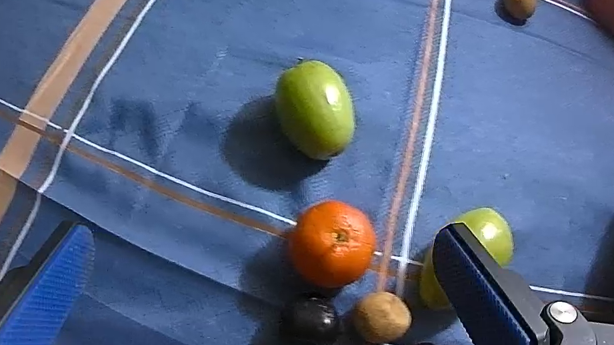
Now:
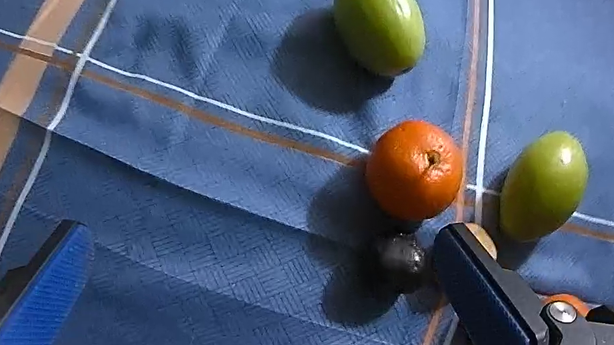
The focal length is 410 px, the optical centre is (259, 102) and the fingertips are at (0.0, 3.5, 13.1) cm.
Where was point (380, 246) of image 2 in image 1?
[296, 307]
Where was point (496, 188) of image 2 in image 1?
[420, 259]
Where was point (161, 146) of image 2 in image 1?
[126, 212]
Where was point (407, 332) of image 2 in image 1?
out of view
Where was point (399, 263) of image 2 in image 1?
[310, 323]
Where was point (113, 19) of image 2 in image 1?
[94, 101]
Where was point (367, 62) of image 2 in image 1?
[301, 146]
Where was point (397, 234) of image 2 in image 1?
[310, 298]
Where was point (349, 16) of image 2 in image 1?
[283, 106]
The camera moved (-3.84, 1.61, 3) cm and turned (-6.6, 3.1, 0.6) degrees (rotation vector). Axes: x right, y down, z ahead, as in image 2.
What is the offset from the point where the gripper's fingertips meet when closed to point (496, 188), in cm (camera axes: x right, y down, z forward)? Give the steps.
Same point in image 1: (420, 259)
Lens distortion: too large to triangulate
Depth by eye ≈ 16.4 cm
Right of the camera ≈ 11.0 cm
Down from the camera ≈ 4.0 cm
From the fingertips = (right, down, depth) − fingertips = (11.0, 4.0, 16.4) − (0.0, 3.5, 13.1) = (11.0, 0.5, 3.3) cm
Is that point where the fingertips would close? no
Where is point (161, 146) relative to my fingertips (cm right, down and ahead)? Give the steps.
Same point in image 1: (126, 212)
Lens distortion: too large to triangulate
Depth by eye ≈ 17.2 cm
Right of the camera = (x − centre x) × depth / focal length = (161 − 259) × 17.2 / 410 = -4.1 cm
Down from the camera = (y − centre y) × depth / focal length = (146 − 102) × 17.2 / 410 = 1.8 cm
From the fingertips = (right, down, depth) − fingertips = (-4.1, 1.8, 17.2) − (0.0, 3.5, 13.1) = (-4.1, -1.7, 4.1) cm
Is that point where the fingertips would close? no
